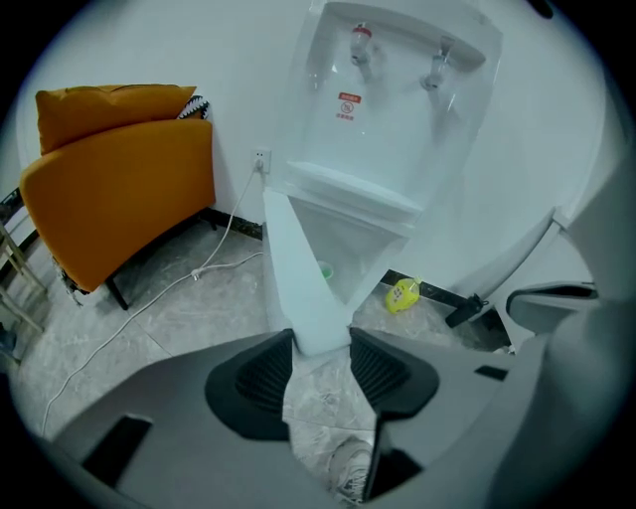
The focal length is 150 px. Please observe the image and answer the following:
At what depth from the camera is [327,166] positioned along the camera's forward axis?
239mm

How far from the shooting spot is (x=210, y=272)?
20.64 inches

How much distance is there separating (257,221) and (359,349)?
0.70m

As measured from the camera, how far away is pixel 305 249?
138 millimetres

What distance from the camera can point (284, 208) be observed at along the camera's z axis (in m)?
0.17

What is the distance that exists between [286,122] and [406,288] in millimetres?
616

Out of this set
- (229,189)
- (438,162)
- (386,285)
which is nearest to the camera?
(438,162)

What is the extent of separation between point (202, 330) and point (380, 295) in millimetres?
712

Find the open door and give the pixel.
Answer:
(297, 282)

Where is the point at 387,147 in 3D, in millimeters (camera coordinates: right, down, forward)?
(109, -173, 197)

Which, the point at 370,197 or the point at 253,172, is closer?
the point at 370,197

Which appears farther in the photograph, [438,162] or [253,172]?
[253,172]

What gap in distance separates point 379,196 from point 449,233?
522mm

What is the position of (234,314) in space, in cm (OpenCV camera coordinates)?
(-28.1, 19.6, 44.0)

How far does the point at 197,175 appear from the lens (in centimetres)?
47.8

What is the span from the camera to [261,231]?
0.70 metres

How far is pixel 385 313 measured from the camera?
23.25 inches

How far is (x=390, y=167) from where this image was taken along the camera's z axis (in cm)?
21.4
